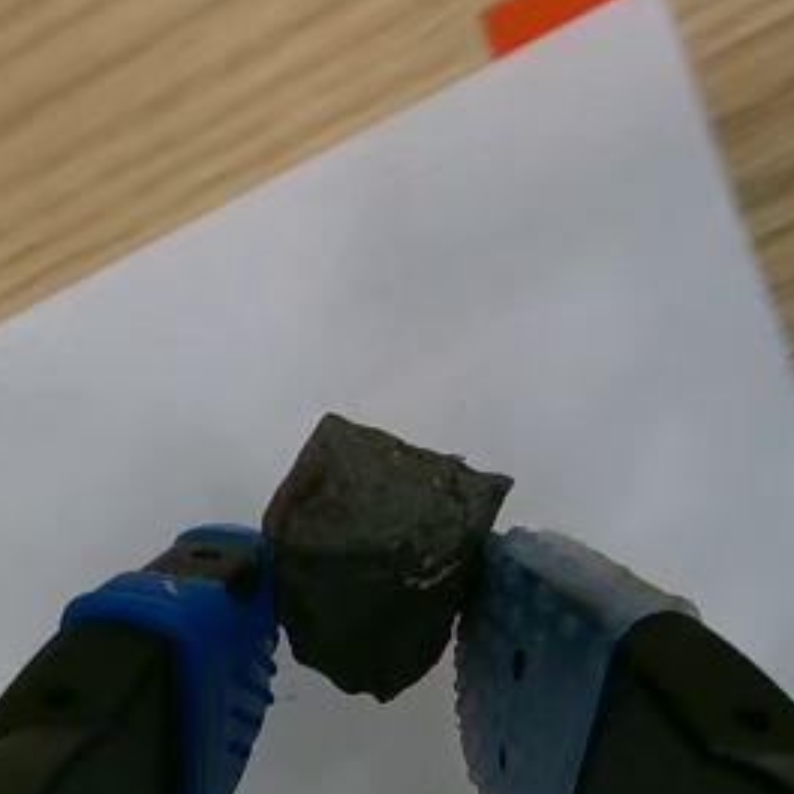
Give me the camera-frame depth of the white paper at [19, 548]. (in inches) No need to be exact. About 6 in.
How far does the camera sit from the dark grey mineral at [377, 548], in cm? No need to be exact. 13 cm.
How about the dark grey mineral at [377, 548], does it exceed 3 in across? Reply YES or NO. NO.
